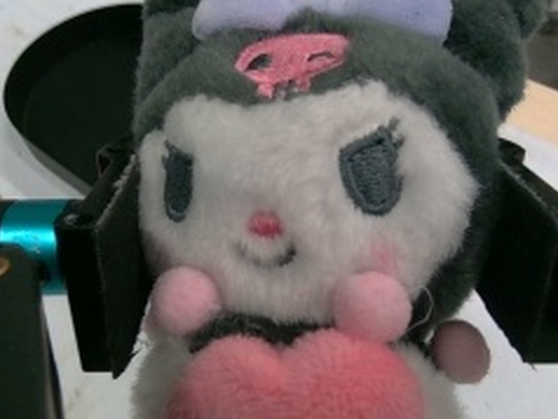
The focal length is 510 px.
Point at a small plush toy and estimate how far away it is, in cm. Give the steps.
Position in the image: (329, 97)
Endpoints: (141, 202), (493, 202)
Apparent span = 493 - 141 = 352 px
Physical span: about 6.3 cm
Distance from the camera = focal length * physical span / apparent span = 510 * 6.3 / 352 = 9.1 cm
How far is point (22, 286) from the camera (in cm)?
6.8
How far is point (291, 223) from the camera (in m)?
0.083
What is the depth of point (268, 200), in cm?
8.3
